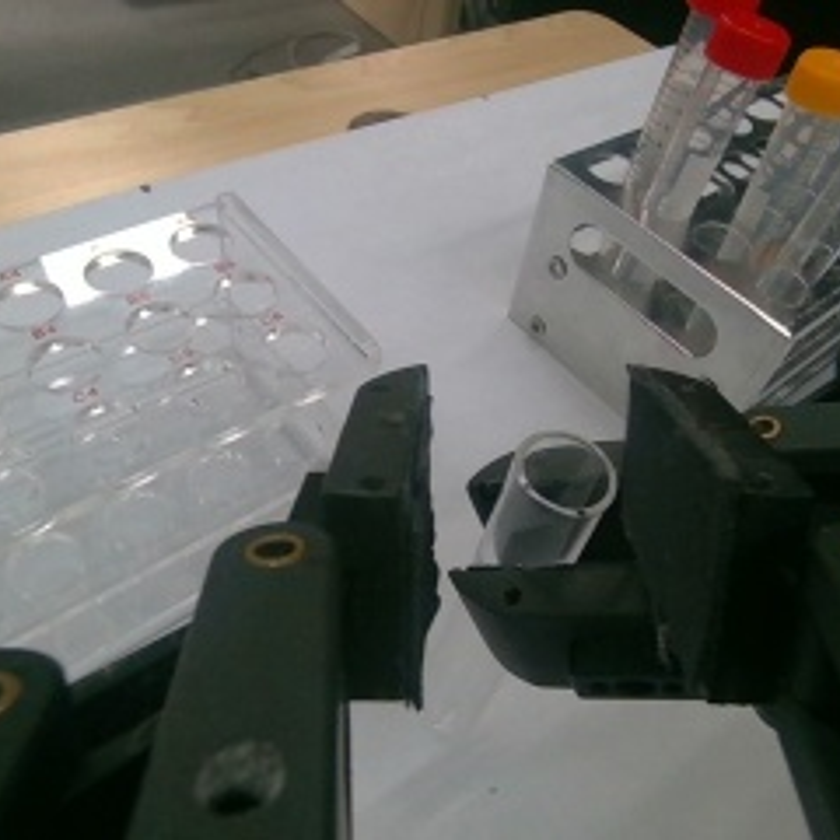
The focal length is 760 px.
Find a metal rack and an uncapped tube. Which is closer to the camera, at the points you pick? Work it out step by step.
Metal rack: pixel (687, 264), depth ≈ 23.8 cm
Uncapped tube: pixel (547, 502), depth ≈ 12.7 cm
Depths: 12.7 < 23.8
Closer to the camera: uncapped tube
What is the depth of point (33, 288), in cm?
19.5
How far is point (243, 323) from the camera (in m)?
0.197
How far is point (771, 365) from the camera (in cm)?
23.0
